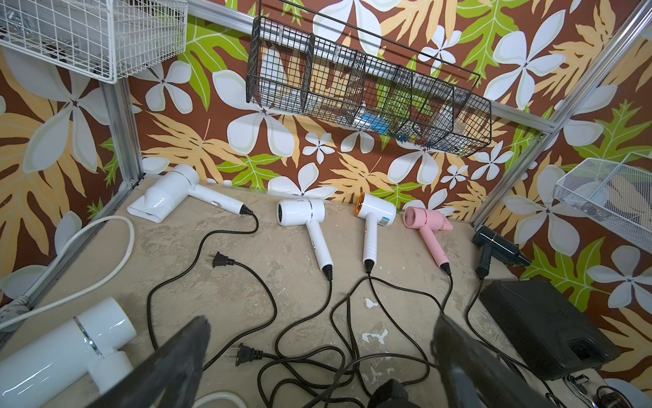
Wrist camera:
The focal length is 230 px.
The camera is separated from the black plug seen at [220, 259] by 46.5 centimetres.
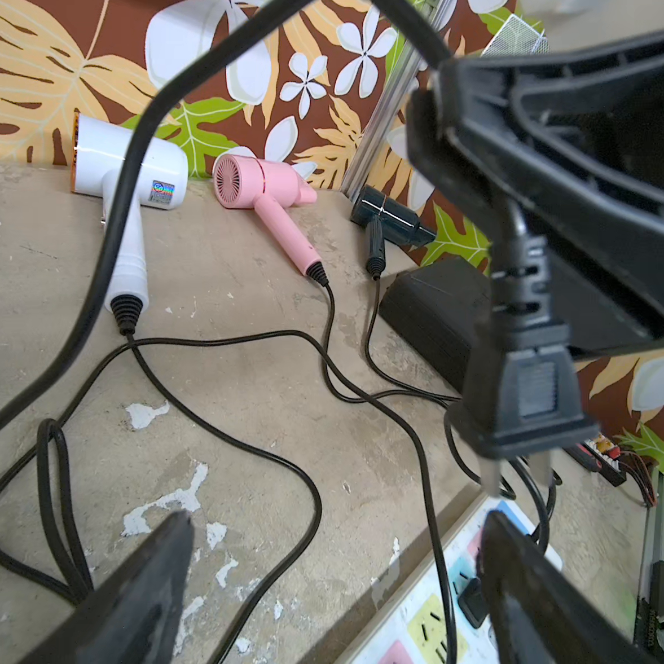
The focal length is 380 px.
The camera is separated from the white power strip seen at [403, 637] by 23.0 centimetres.
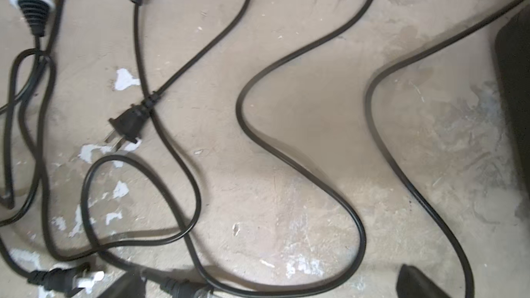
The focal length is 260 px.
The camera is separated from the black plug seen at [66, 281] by 20.1 centimetres.
